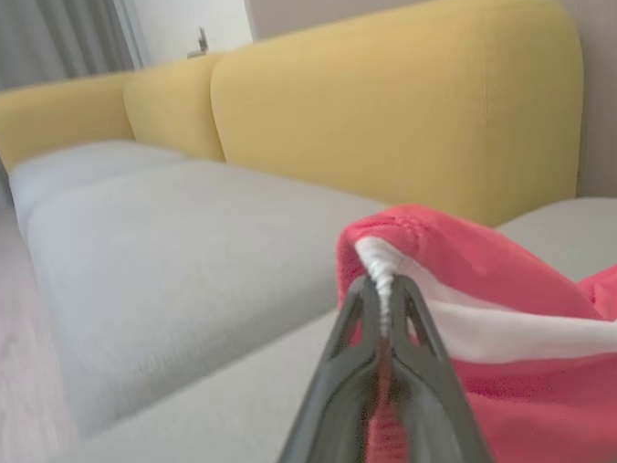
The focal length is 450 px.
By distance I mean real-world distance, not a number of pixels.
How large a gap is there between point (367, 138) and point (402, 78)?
0.157 meters

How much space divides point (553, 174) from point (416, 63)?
31.8cm

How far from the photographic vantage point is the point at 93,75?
3334 mm

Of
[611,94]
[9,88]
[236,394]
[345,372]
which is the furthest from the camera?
[9,88]

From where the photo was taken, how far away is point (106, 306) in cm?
62.8

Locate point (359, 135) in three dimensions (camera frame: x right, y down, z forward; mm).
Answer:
(106, -195, 914)

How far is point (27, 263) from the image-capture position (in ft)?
6.530

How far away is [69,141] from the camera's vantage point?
2.536 metres

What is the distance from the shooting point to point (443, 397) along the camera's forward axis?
0.221ft

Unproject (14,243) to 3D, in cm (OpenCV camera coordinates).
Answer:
(-136.5, 6.1, 231.3)

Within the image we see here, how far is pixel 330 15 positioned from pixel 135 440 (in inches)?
52.71

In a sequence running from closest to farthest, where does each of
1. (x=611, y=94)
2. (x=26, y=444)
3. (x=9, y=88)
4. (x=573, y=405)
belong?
(x=573, y=405) → (x=611, y=94) → (x=26, y=444) → (x=9, y=88)

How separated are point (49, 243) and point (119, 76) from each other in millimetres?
1949

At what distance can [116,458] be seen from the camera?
323 millimetres

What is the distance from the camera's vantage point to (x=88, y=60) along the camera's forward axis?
3.313 metres

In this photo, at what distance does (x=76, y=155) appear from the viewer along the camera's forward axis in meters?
2.094

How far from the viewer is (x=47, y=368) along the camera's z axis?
1.187 meters

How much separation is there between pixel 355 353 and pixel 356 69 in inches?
34.03

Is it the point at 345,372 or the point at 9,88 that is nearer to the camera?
the point at 345,372

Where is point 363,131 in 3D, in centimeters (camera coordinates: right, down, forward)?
(11.3, -19.9, 90.0)

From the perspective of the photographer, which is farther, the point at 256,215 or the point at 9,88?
the point at 9,88

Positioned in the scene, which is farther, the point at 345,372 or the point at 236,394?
the point at 236,394

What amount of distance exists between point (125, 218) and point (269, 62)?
1.757 feet
